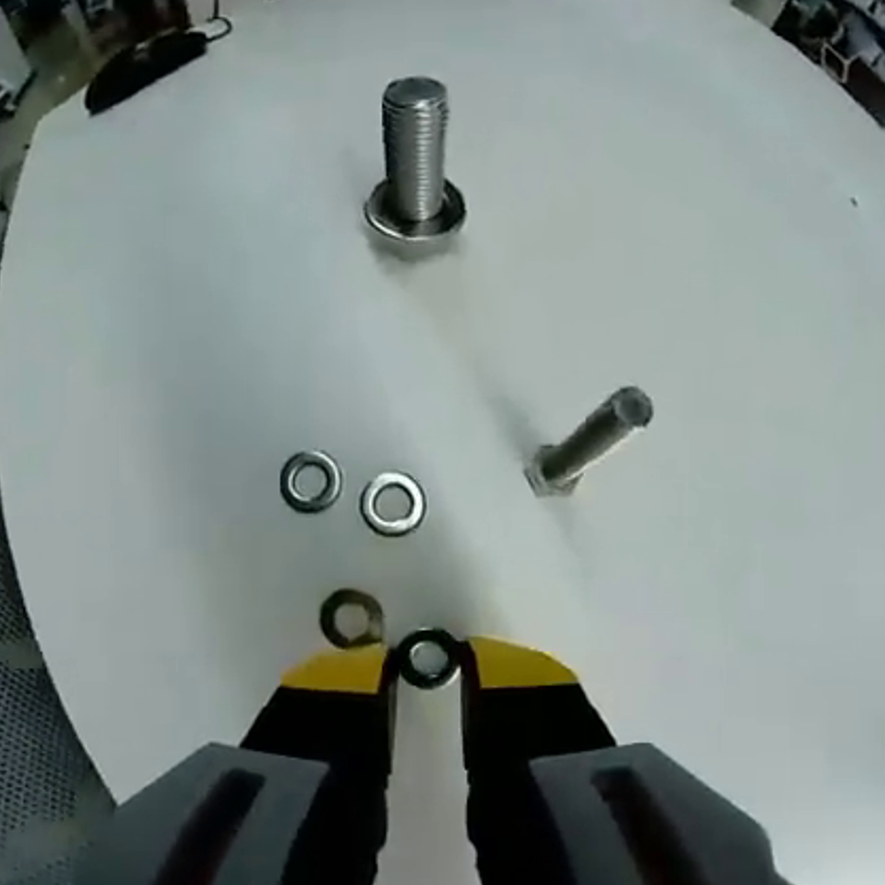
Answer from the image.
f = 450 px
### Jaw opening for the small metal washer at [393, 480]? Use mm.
Best guess: 18 millimeters.

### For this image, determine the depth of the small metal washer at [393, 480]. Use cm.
Depth: 13.6 centimeters.

